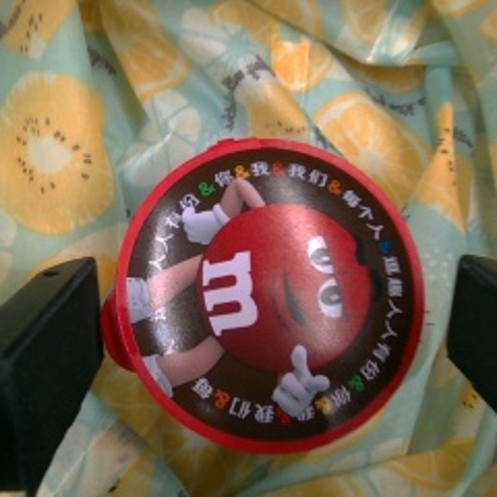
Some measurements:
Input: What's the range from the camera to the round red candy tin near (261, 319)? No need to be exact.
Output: 9 centimetres
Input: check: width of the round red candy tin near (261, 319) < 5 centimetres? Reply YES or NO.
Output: NO
